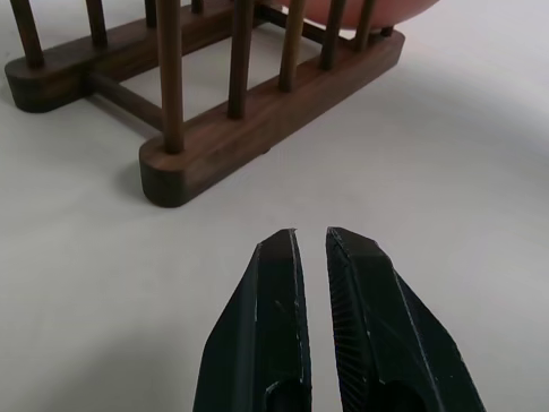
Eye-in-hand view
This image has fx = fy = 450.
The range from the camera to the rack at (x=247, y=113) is 21.2 centimeters.
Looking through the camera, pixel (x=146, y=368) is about 13.0 centimeters away.
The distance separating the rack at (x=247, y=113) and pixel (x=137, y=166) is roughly 5.7 centimeters.
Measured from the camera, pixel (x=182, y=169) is 17.7 centimeters away.
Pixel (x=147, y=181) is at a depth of 17.7 centimeters.
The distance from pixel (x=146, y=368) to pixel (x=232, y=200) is 8.1 centimeters.
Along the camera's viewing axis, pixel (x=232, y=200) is 19.1 centimeters out.
